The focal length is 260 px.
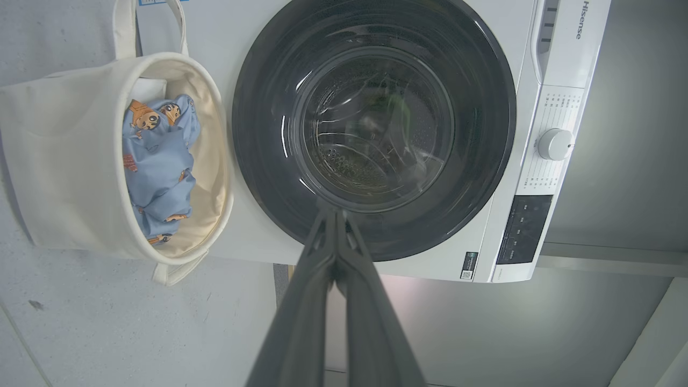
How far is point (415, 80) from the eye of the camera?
0.473 m

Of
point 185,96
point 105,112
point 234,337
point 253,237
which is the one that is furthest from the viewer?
point 234,337

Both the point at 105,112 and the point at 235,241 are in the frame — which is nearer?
the point at 105,112

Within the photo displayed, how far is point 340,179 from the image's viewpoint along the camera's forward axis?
547 mm

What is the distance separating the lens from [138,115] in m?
0.338

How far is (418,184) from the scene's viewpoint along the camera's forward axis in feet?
1.671

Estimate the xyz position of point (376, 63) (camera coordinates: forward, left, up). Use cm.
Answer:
(47.9, -6.2, 22.9)

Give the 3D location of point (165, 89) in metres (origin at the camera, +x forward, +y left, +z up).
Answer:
(0.454, 0.311, 0.174)

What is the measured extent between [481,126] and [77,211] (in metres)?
0.603

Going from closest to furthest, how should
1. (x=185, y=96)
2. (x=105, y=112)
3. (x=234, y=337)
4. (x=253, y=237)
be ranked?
(x=105, y=112) → (x=185, y=96) → (x=253, y=237) → (x=234, y=337)

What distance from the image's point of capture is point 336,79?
50.0 cm

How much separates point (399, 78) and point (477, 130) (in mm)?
167

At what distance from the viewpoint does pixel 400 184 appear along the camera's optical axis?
0.521m

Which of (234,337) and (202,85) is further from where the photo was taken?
(234,337)

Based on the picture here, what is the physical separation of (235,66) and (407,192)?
40.7cm

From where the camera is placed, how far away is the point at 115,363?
515 millimetres

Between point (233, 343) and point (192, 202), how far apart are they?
2.573 ft

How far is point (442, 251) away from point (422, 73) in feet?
1.161

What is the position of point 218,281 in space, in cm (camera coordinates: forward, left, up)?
(89.7, 42.5, -32.1)

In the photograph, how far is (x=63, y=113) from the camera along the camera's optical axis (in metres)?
0.300

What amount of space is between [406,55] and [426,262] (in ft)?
1.350

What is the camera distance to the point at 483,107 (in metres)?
0.438

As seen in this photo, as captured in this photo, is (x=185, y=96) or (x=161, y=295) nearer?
(x=185, y=96)
